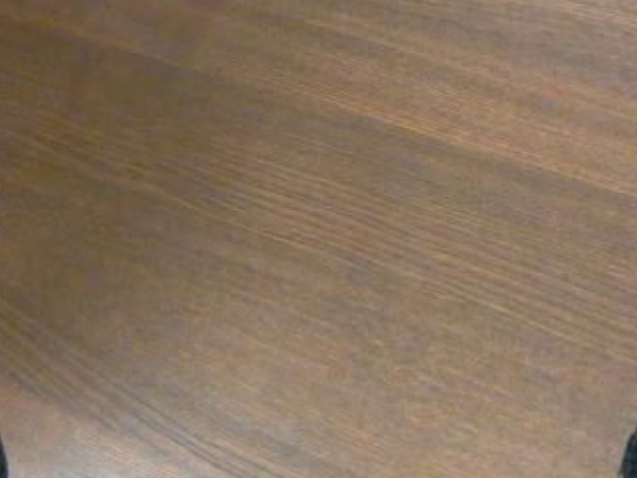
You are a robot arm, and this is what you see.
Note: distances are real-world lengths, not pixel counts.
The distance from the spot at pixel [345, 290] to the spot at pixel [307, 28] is 8.1 in.
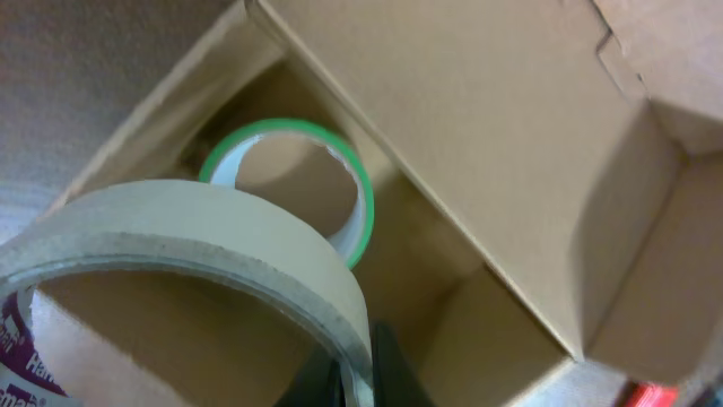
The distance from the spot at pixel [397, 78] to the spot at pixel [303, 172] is 4.2 in.
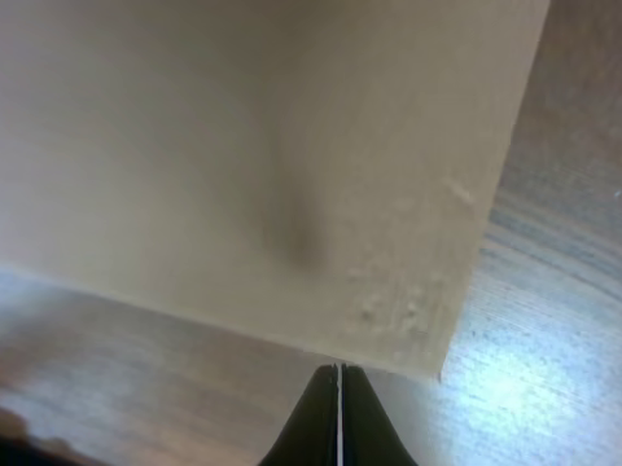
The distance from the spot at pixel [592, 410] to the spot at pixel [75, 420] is 15.0 in.
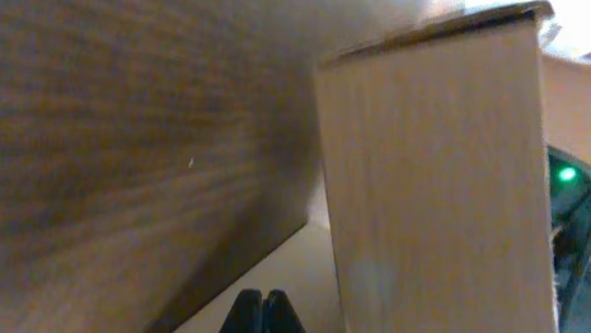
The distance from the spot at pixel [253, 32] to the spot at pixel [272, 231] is 5.1 in.
